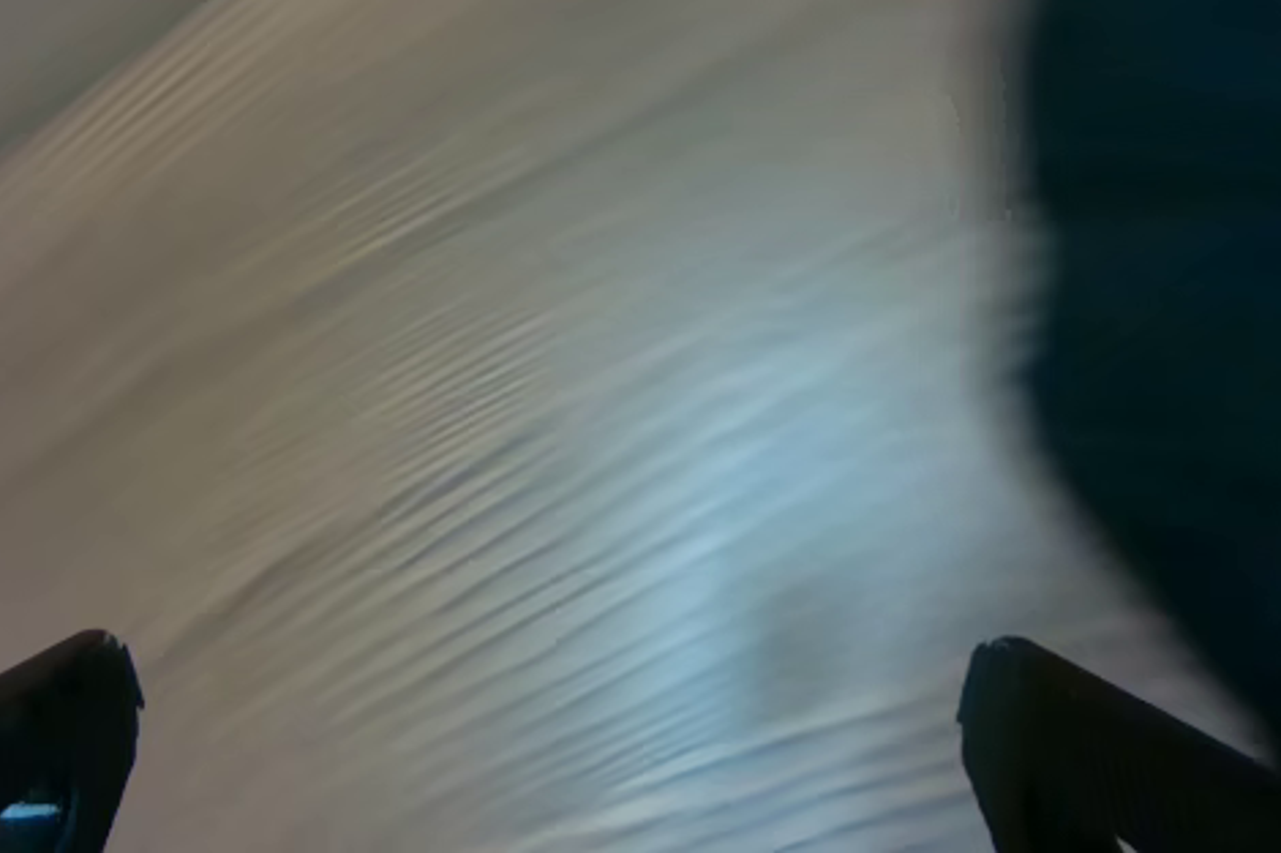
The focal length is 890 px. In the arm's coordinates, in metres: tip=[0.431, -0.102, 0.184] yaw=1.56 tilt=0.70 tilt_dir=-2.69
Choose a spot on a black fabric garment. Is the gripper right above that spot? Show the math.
Black fabric garment: pixel (1225, 53)
Going straight down, the gripper lands at: (768, 581)
Gap right in the image ≈ 0.135 m
Gap up in the image ≈ 0.151 m
Image right, in the arm's axes = (cos(yaw), sin(yaw)) = (cos(1.56), sin(1.56)) = (0.011, 1.000)
Image up, in the arm's axes = (-sin(yaw), cos(yaw)) = (-1.000, 0.011)
Move = gap right × image right + gap up × image up = 0.135 × (0.011, 1.000) + 0.151 × (-1.000, 0.011) = (-0.150, 0.137) m
New position = tip + move = (0.431, -0.102) + (-0.150, 0.137) = (0.281, 0.035) m
Length of the move = √((-0.150)² + 0.137²) = 0.203 m
Lined up (within 0.02 m)? 0.203 ≥ 0.02, so no
